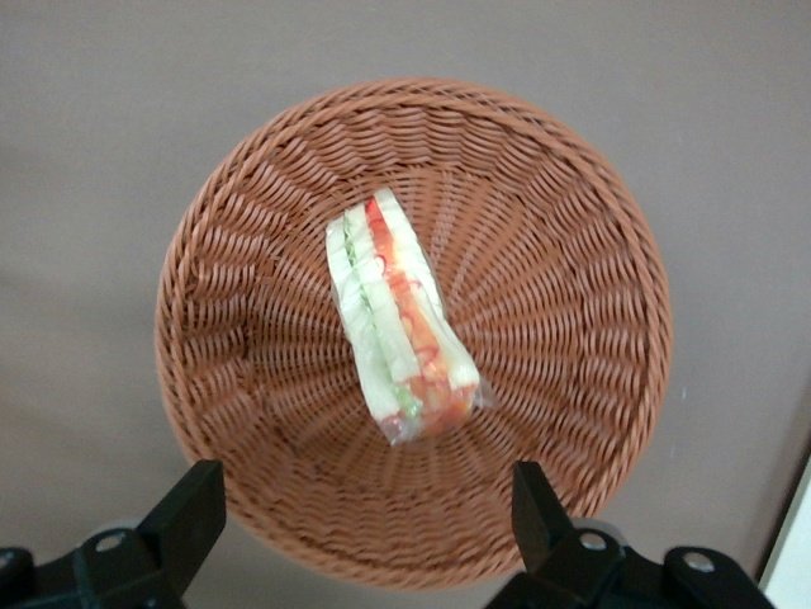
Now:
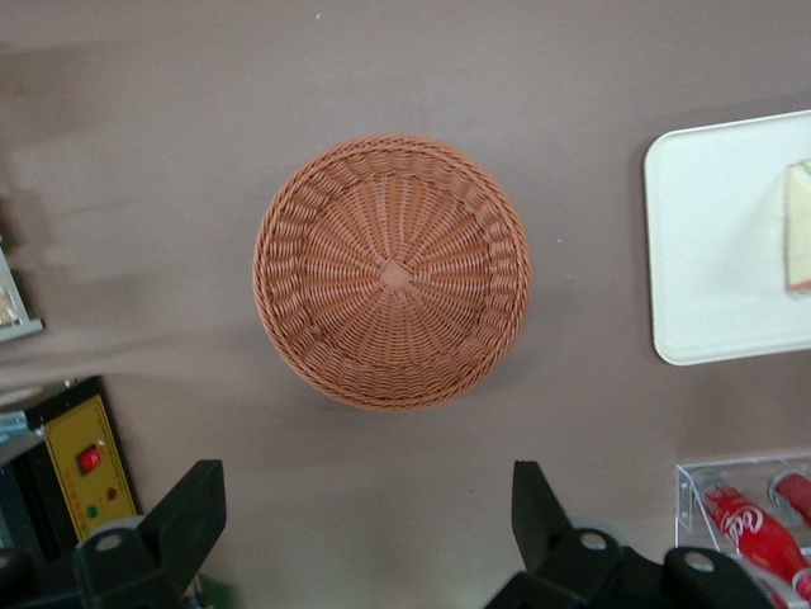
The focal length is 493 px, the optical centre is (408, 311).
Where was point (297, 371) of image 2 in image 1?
[178, 434]
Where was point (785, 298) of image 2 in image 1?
out of view
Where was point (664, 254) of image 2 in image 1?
out of view
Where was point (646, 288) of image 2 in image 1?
[775, 520]
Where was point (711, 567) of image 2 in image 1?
on the gripper
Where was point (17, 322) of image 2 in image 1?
out of view
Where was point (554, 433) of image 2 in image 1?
out of view
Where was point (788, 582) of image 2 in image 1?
out of view
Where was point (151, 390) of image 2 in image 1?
out of view
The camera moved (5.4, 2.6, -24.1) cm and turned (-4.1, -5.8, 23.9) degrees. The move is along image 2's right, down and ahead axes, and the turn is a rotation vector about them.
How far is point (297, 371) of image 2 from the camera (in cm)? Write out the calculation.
In image 1: (178, 434)
Lens distortion: small
With the camera's turn undone = (178, 434) rotated by (4.1, 5.8, -23.9) degrees = (296, 462)
Parallax in y = 462 - 371 = 91 px
Pixels from centre = 462 - 311 = 151 px
Depth = (focal length * move down - pixels from centre * move ahead) / parallax = (493 * 2.6 - 151 * (-24.1)) / 91 = (1281.8 - (-3639.1)) / 91 = 4920.9 / 91 = 54.1 cm
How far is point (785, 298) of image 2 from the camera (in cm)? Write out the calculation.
In image 1: out of view, so can't triangulate
Estimated depth: about 56.4 cm
